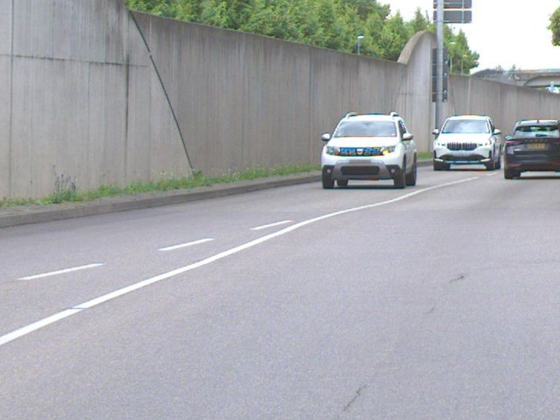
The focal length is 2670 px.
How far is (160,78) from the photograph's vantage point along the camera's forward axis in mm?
49323

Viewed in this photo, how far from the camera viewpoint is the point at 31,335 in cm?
1770

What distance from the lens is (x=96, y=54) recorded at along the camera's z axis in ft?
146

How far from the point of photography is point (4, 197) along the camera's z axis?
39.0 meters
